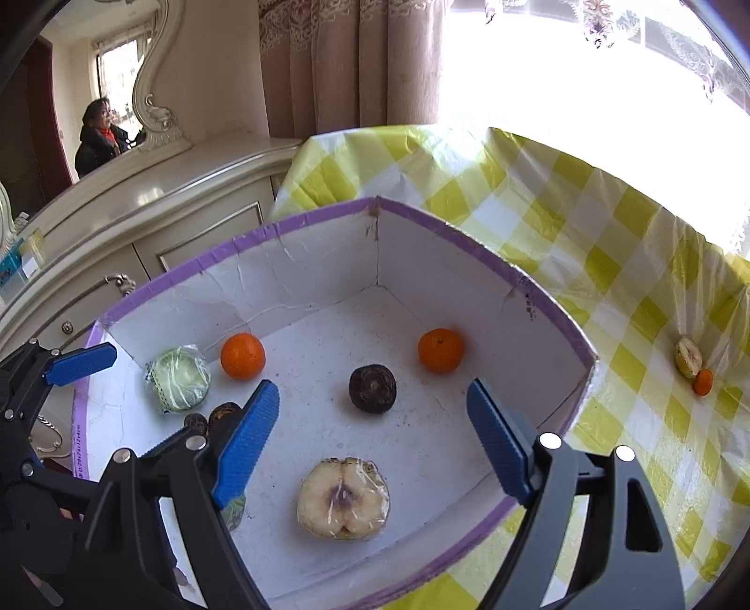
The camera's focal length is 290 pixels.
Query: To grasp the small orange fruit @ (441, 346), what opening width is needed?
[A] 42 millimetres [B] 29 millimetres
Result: A
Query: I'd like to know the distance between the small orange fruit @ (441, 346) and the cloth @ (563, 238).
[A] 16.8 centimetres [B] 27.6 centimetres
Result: B
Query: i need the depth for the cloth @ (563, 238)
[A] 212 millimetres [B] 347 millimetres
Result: B
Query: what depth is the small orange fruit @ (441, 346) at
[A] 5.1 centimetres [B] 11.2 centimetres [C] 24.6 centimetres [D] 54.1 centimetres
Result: C
